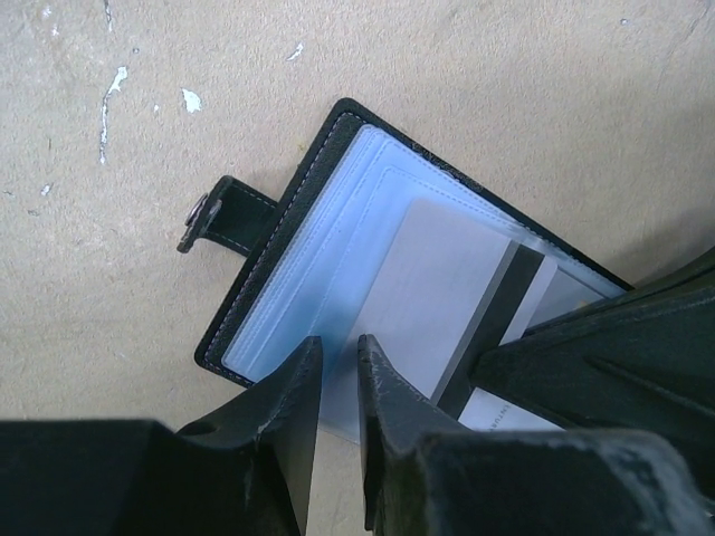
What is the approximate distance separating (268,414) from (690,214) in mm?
183

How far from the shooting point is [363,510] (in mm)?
174

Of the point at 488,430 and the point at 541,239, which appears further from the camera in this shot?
the point at 541,239

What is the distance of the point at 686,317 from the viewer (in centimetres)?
12.2

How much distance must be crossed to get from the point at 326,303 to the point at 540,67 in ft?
0.367

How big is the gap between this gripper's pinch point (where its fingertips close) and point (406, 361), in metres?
0.025

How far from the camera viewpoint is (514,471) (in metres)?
0.031

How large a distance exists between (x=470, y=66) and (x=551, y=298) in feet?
0.286

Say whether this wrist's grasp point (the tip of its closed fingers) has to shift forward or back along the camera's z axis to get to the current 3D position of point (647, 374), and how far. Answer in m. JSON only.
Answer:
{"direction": "back", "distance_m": 0.021}

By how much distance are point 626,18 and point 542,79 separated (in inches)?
1.50

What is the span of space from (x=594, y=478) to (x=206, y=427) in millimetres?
60

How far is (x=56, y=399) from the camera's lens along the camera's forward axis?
0.147 meters

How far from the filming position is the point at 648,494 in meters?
0.030

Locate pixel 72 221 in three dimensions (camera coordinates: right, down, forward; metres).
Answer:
(-0.093, -0.016, 0.137)

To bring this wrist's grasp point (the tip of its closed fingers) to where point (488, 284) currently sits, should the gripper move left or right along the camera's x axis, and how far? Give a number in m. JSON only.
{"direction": "right", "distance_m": 0.052}

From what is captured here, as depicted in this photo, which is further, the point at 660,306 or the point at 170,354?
the point at 170,354

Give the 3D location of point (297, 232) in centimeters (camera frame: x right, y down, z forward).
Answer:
(-2.1, -1.3, 14.3)

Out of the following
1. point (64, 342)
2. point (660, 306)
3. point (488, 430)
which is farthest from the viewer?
point (64, 342)

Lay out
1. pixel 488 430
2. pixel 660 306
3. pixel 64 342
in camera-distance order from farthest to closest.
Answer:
pixel 64 342
pixel 660 306
pixel 488 430

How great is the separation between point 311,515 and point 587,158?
0.175 m

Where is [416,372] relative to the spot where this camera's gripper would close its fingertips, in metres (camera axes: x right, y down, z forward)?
(0.027, 0.011, 0.007)

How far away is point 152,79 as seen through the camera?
5.26 inches

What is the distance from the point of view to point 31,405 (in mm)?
146

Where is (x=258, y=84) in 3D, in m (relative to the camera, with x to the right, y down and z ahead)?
(-0.034, -0.060, 0.139)

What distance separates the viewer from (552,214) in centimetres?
16.3

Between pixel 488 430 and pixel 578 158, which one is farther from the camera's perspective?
pixel 578 158

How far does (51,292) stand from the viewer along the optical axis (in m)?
0.140
